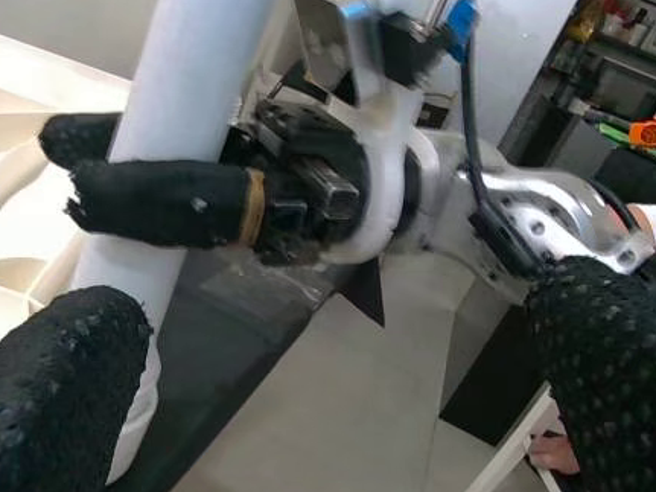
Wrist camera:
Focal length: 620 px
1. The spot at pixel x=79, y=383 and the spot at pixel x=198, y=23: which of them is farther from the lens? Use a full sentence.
Between the spot at pixel x=79, y=383 and the spot at pixel x=198, y=23, the greater distance from the camera belongs to the spot at pixel x=198, y=23.
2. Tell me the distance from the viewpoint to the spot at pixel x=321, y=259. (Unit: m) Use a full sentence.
The depth of the spot at pixel x=321, y=259 is 0.266m.
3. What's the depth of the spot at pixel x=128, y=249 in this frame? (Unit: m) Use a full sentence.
The spot at pixel x=128, y=249 lies at roughly 0.227m from the camera.
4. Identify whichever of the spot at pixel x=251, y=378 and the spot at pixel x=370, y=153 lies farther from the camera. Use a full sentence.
Checking the spot at pixel x=251, y=378 against the spot at pixel x=370, y=153, the farther from the camera turns out to be the spot at pixel x=251, y=378.
